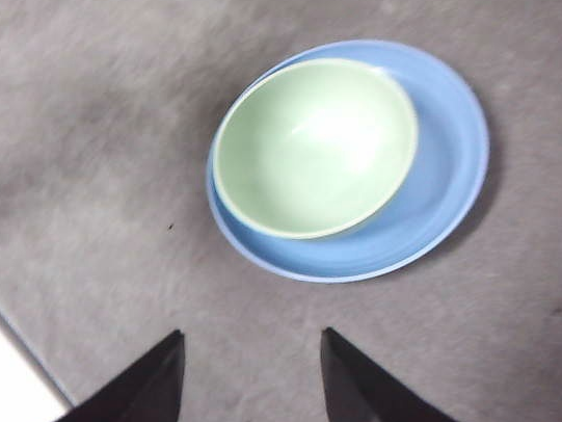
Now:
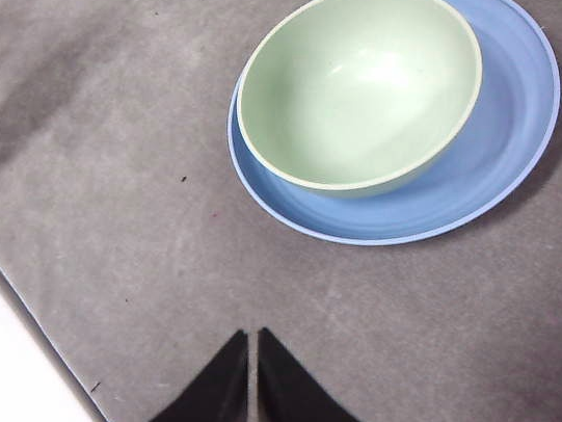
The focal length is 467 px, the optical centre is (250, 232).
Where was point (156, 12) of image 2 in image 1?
[137, 76]
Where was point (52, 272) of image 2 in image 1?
[54, 319]
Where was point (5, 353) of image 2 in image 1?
[14, 398]
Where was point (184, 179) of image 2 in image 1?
[171, 227]
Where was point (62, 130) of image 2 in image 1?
[56, 186]
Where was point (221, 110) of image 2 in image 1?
[201, 163]
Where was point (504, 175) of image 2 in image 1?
[447, 214]
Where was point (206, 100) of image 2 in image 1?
[187, 154]
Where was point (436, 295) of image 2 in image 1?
[397, 322]
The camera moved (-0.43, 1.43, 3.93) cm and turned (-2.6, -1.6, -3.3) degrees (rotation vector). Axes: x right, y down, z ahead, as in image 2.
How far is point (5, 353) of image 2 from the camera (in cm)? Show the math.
Same point in image 1: (14, 398)
Lens distortion: small
Without the rotation = (14, 398) rotated by (2.6, 1.6, 3.3) degrees = (25, 359)
Parallax in x = 25 − 5 = 20 px
Pixels from centre = 25 − 250 = -225 px
Depth = (focal length × move right − pixels from centre × move ahead) ÷ parallax = (467 × (-0.43) − (-225) × 3.93) ÷ 20 = (-200.81 − (-884.25)) ÷ 20 = 683.44 ÷ 20 = 34.2 cm
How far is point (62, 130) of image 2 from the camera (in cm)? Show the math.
Same point in image 1: (56, 186)
Lens distortion: small
Without the rotation = (56, 186) rotated by (2.6, 1.6, 3.3) degrees = (74, 154)
Parallax in y = 154 − 130 = 24 px
Pixels from centre = 154 − 232 = -78 px
Depth = (focal length × move down − pixels from centre × move ahead) ÷ parallax = (467 × 1.43 − (-78) × 3.93) ÷ 24 = (667.81 − (-306.54)) ÷ 24 = 974.35 ÷ 24 = 40.6 cm
